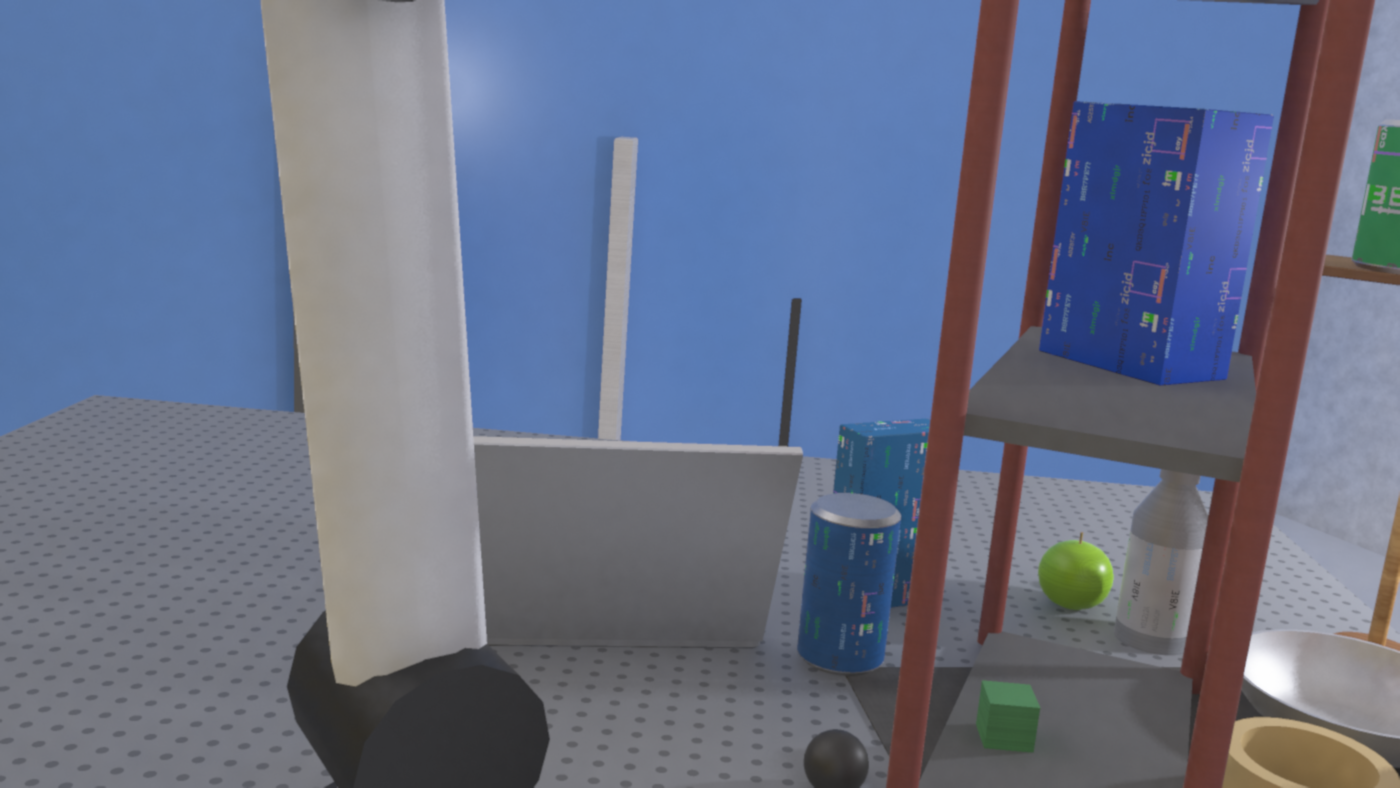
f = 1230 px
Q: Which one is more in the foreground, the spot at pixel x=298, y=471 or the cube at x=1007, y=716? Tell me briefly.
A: The cube at x=1007, y=716 is nearer the lens.
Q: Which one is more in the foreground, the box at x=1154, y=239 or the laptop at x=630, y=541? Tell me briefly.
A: The box is nearer the lens.
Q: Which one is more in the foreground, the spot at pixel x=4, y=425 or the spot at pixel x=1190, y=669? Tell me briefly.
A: The spot at pixel x=1190, y=669 is nearer the lens.
